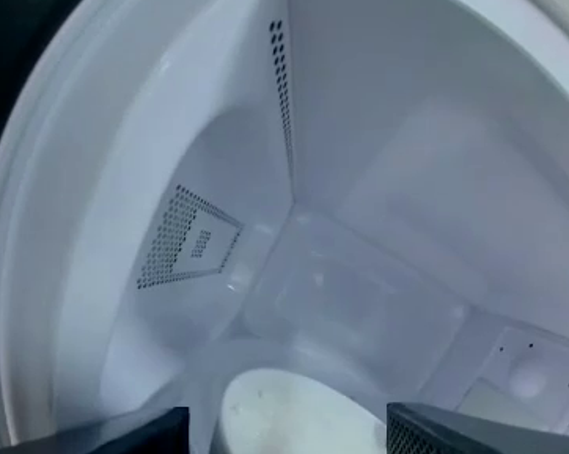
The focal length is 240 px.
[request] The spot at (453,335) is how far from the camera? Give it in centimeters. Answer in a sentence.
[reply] The distance between the lens and the spot at (453,335) is 25.1 centimeters.
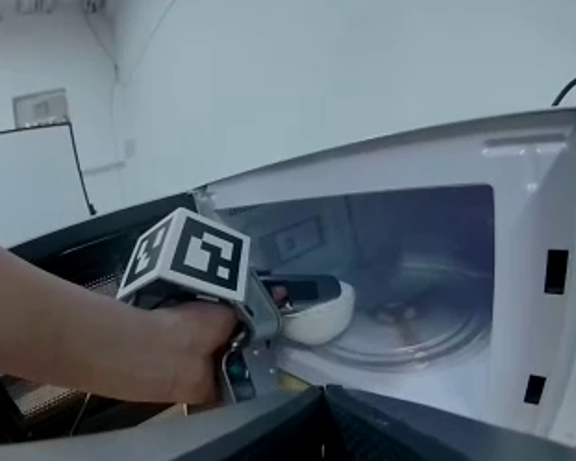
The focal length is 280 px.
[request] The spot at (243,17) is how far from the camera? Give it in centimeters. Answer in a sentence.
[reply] The distance between the lens and the spot at (243,17) is 93.3 centimeters.
